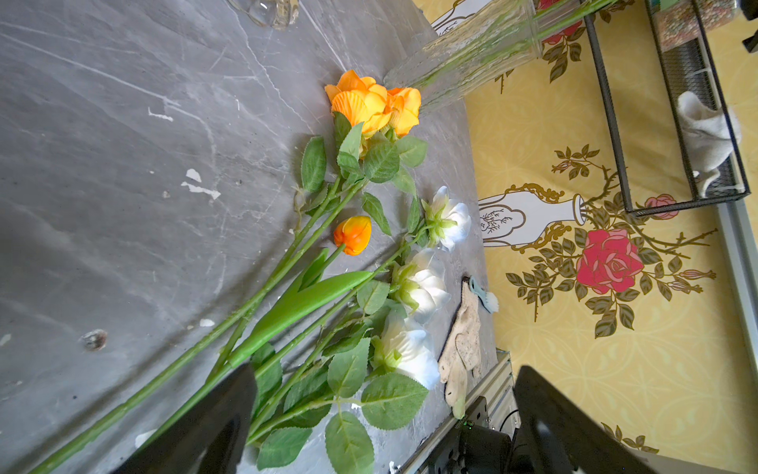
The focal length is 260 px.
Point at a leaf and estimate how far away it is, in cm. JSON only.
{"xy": [393, 397], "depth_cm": 23.1}
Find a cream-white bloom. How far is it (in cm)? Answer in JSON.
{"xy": [448, 219], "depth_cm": 40.5}
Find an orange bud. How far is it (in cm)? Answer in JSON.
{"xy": [353, 231], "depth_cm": 26.2}
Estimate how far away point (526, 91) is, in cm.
67.8
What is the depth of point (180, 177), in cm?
17.8
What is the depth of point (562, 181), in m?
0.617
